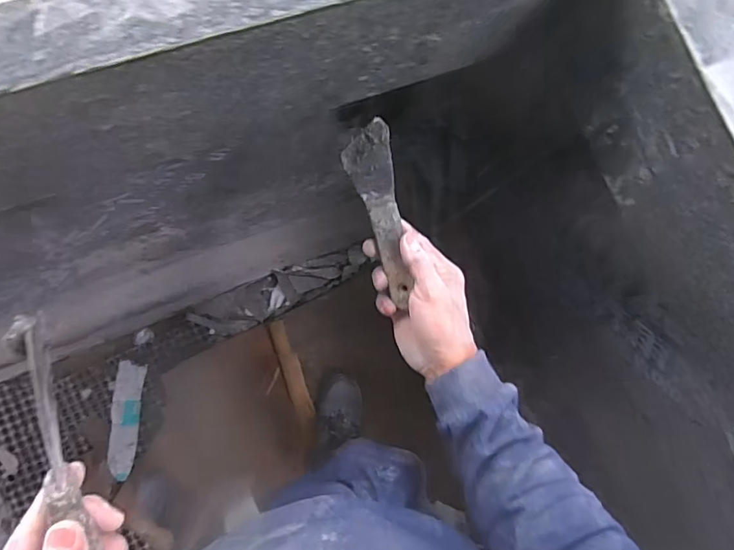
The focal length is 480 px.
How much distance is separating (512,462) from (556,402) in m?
0.497

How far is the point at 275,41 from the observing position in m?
0.355

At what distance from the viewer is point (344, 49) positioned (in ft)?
1.316

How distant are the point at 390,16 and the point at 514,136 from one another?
311 mm

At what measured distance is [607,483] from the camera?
787 millimetres

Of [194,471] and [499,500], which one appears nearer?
[499,500]

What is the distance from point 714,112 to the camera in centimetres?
37.1

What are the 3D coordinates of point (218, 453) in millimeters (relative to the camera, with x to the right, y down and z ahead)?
(-393, 472, 1261)

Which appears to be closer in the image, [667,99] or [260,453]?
[667,99]

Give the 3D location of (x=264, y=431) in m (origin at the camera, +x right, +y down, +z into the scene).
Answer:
(-0.273, 0.417, 1.271)

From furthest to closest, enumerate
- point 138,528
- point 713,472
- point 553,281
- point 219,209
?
point 138,528
point 219,209
point 553,281
point 713,472

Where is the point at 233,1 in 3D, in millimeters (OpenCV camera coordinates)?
(-92, -189, 329)

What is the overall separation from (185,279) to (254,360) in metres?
0.306

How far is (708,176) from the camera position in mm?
398

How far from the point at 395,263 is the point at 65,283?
2.441ft

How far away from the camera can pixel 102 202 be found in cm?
63.2

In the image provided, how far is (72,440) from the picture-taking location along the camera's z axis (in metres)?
1.196

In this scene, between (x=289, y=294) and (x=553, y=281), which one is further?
(x=289, y=294)

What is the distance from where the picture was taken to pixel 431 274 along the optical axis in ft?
1.367

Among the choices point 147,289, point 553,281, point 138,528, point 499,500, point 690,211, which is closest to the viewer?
point 499,500

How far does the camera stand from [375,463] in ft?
1.638

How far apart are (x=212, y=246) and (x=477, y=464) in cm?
84.8

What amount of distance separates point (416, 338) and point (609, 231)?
29.0cm
